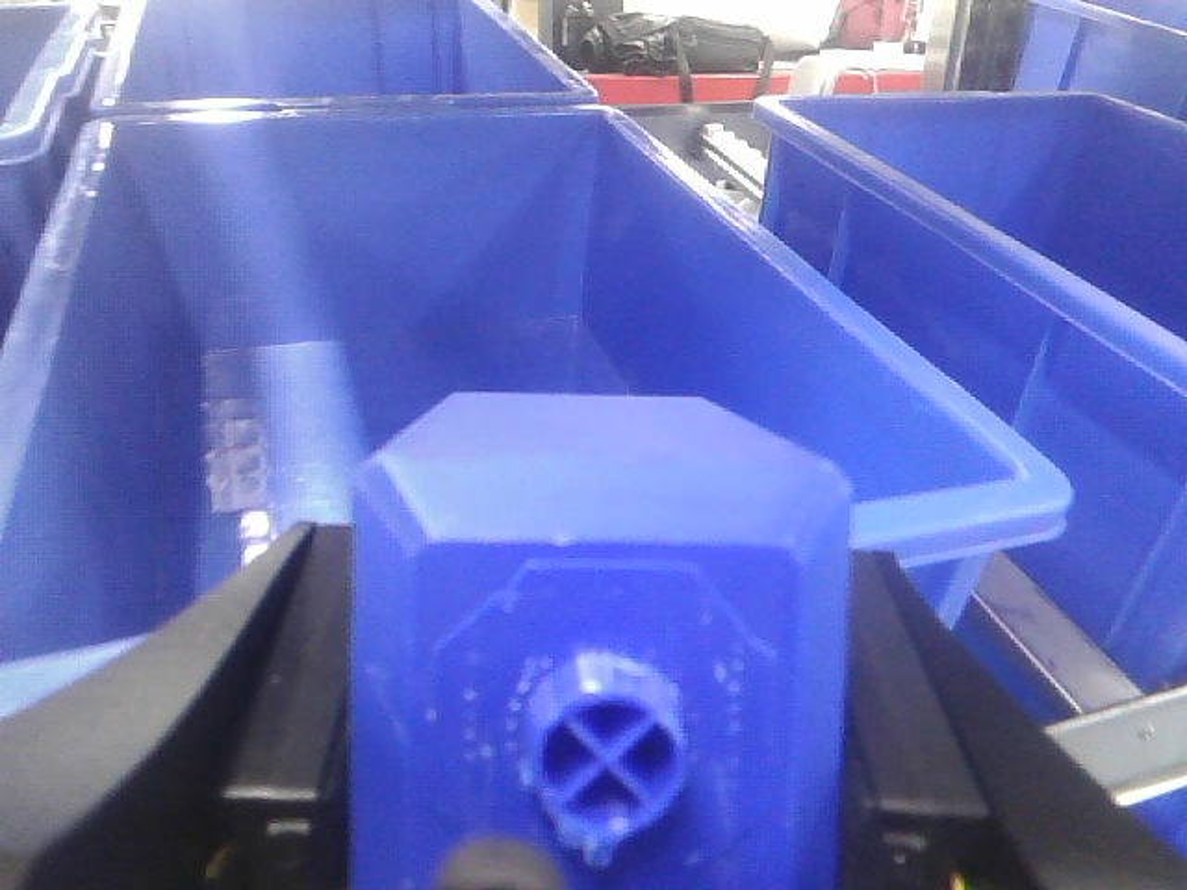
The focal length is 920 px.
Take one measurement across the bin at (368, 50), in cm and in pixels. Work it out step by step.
Physical span ~ 34.2 cm
Endpoints: (107, 57), (541, 47)
Span in pixels = sqrt((541 - 107)**2 + (57 - 47)**2) = 434 px
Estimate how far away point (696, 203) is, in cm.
53.3
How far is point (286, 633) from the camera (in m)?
0.094
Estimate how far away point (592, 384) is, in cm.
65.9
